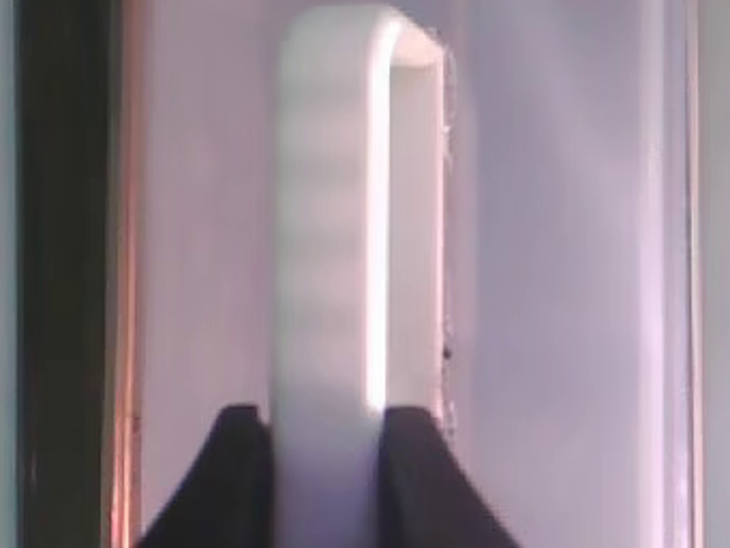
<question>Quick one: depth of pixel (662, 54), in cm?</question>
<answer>24.8 centimetres.</answer>
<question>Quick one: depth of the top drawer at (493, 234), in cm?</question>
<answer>25.3 centimetres.</answer>
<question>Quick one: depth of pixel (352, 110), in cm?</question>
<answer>10.5 centimetres.</answer>
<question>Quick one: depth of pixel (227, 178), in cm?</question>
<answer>26.6 centimetres.</answer>
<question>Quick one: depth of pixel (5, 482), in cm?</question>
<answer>28.3 centimetres.</answer>
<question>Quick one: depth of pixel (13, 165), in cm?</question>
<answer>27.8 centimetres.</answer>
